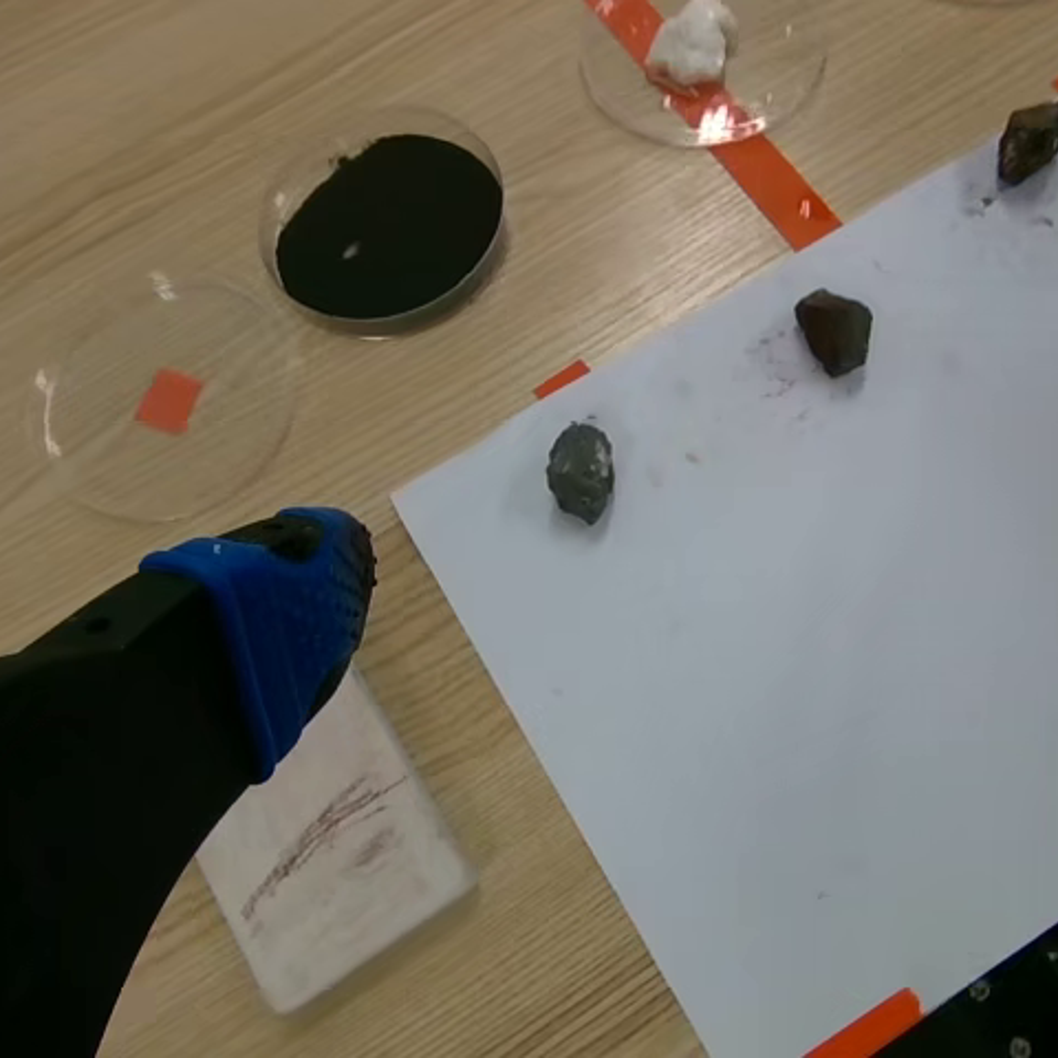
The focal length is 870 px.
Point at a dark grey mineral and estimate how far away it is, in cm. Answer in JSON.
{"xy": [583, 457], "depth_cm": 25.6}
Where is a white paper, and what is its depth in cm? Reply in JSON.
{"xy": [787, 684], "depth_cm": 25.1}
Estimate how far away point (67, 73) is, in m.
0.34
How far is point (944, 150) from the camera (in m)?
0.30
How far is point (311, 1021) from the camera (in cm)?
23.2
